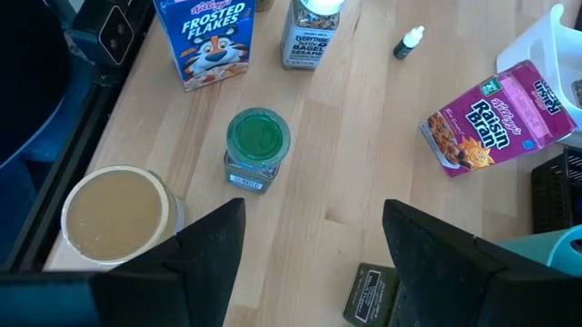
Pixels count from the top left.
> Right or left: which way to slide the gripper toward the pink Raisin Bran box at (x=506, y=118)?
Right for the pink Raisin Bran box at (x=506, y=118).
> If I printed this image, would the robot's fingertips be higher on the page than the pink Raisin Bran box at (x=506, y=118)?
No.
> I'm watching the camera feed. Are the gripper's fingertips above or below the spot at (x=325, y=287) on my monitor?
The gripper's fingertips appear above the spot at (x=325, y=287) in the picture.
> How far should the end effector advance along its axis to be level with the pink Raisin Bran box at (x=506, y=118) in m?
That'd be 0.152 meters.
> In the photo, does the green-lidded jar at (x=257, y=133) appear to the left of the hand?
yes
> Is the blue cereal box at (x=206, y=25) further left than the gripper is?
yes
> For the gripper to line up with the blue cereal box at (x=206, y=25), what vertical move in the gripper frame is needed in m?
It's 0.076 meters up.
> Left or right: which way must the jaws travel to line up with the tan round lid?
Easy: left.
